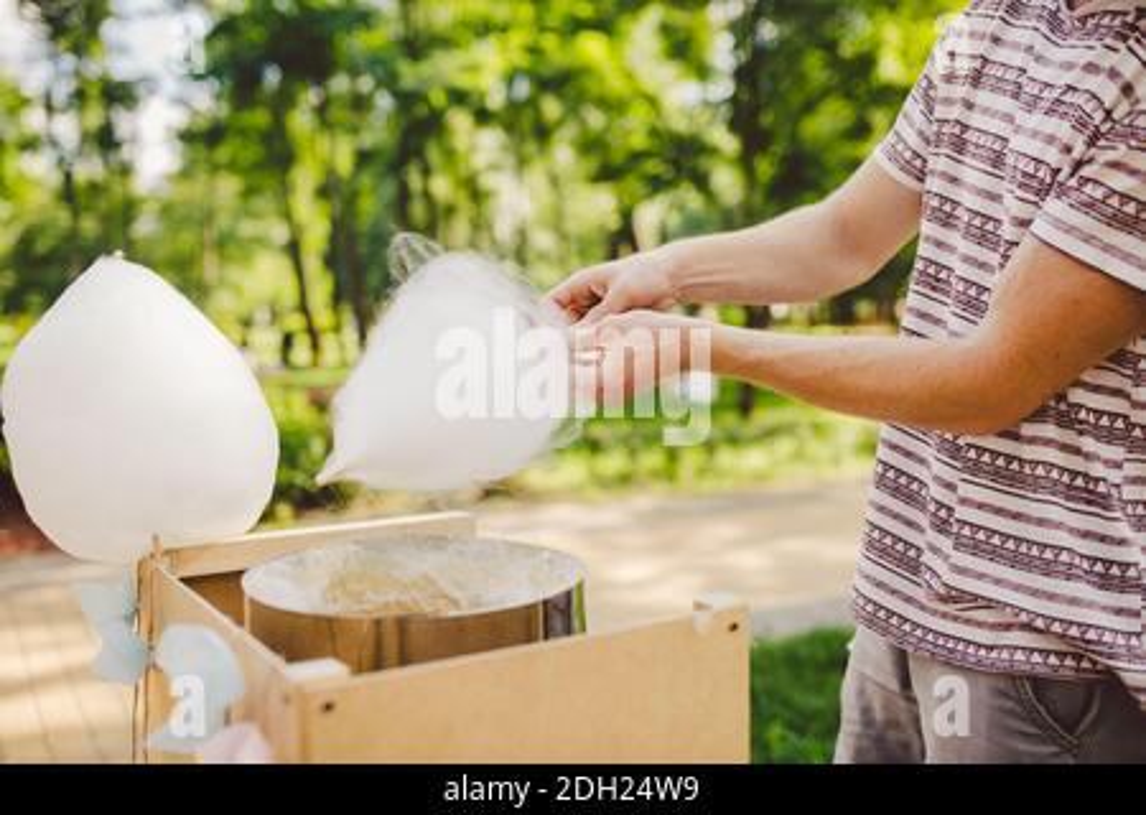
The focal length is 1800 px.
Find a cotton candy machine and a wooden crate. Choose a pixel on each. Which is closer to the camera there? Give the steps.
Cotton candy machine: at (413, 599), depth ≈ 175.9 cm
Wooden crate: at (462, 691), depth ≈ 147.6 cm
Compare the depths: 147.6 < 175.9
Closer to the camera: wooden crate
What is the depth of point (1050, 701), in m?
1.77
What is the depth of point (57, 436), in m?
1.70
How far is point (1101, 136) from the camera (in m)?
1.66
